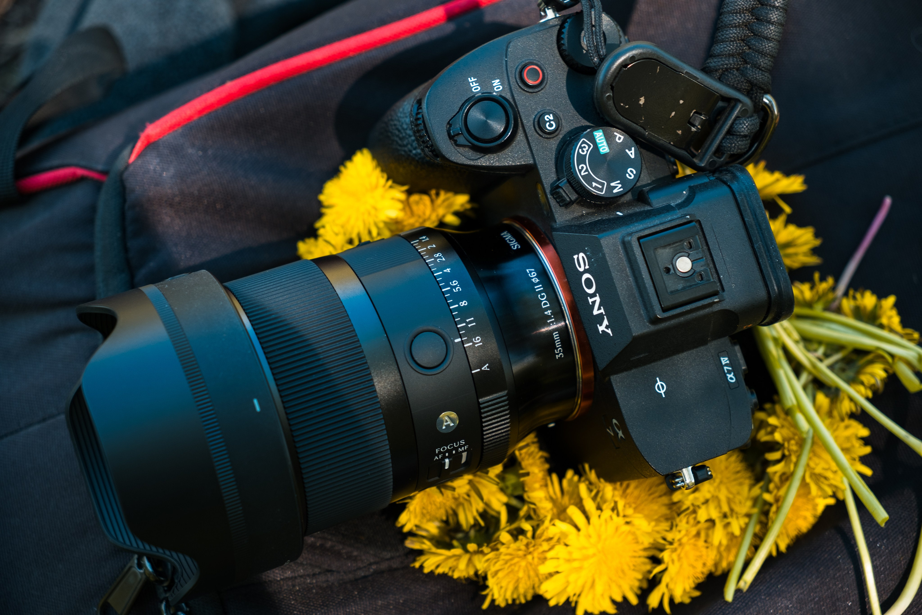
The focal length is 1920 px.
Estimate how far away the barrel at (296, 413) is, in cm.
54.0
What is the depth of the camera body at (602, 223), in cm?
55.6
